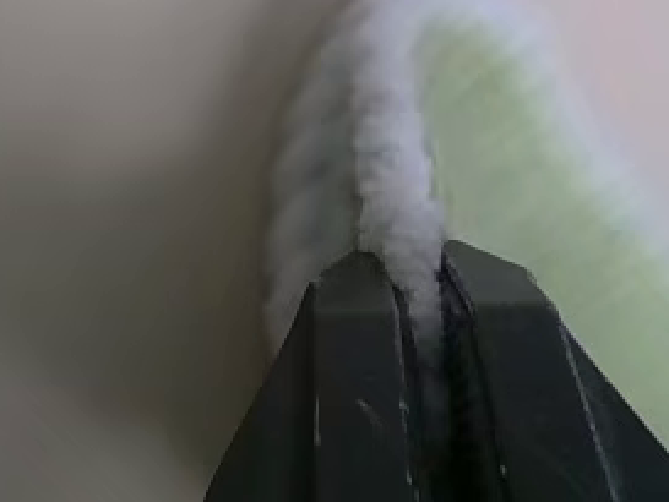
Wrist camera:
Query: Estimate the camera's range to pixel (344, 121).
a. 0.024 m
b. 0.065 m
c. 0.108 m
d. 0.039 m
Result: c
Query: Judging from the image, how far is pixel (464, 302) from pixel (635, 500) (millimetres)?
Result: 21 mm
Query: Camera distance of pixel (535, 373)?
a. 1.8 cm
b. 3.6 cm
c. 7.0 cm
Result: c
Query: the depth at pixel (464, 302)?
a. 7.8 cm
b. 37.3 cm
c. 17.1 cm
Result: a
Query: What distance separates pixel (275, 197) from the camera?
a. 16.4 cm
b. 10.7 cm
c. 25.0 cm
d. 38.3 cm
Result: b
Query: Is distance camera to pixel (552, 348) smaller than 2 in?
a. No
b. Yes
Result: a
